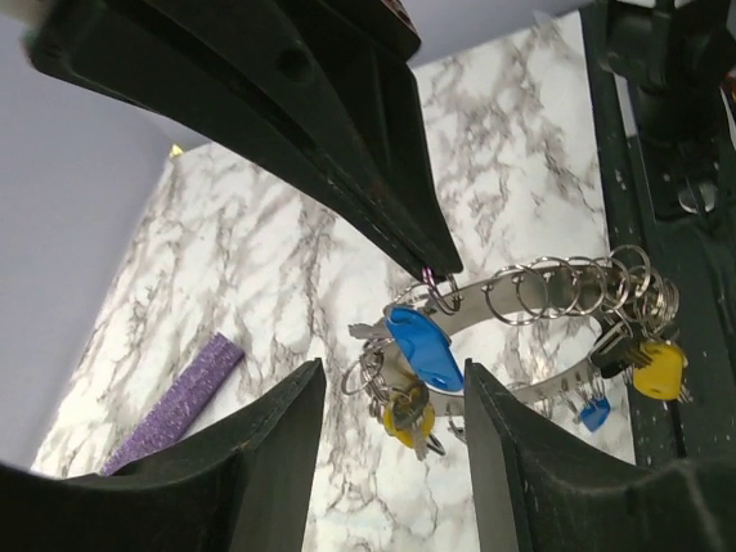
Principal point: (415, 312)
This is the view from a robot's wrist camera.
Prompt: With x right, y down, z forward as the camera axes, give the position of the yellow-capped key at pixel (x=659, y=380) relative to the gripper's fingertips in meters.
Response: (0.112, 0.010, 0.067)

